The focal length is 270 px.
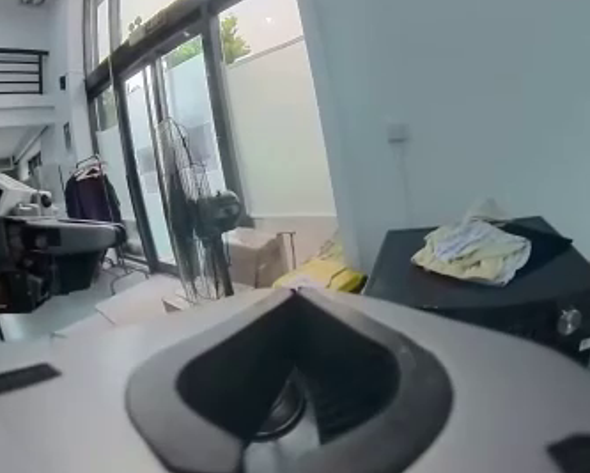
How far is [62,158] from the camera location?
3186mm

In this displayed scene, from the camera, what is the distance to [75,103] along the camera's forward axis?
9.008 ft

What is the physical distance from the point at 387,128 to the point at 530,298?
0.939m

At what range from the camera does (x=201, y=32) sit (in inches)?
66.88

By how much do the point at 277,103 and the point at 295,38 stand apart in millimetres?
481

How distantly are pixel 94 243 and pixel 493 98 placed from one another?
136.9 cm

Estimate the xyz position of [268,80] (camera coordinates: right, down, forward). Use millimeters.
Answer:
(-196, -1097, 1673)

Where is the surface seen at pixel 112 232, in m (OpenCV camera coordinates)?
(-0.198, 0.006, 0.265)

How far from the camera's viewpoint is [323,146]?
1675 millimetres

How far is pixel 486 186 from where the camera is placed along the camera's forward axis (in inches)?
41.24

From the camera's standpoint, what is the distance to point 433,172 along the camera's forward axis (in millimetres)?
1136

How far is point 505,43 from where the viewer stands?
2.479ft

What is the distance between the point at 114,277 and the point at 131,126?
188.5cm

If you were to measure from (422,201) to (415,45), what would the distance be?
0.738m

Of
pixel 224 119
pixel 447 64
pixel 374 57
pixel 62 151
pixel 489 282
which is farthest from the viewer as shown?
pixel 62 151

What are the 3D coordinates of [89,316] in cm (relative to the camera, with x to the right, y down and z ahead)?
(-194.6, 87.8, 228.9)

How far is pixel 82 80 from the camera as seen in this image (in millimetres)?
2740

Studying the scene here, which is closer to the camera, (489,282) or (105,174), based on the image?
(489,282)

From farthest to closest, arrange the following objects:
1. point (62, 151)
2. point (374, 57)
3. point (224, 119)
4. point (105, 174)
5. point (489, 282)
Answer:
point (62, 151)
point (105, 174)
point (224, 119)
point (374, 57)
point (489, 282)

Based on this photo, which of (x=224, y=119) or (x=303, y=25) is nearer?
(x=303, y=25)

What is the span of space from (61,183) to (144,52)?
2.770 m

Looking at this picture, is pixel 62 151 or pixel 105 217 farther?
pixel 62 151

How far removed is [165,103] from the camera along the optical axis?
220.6 centimetres
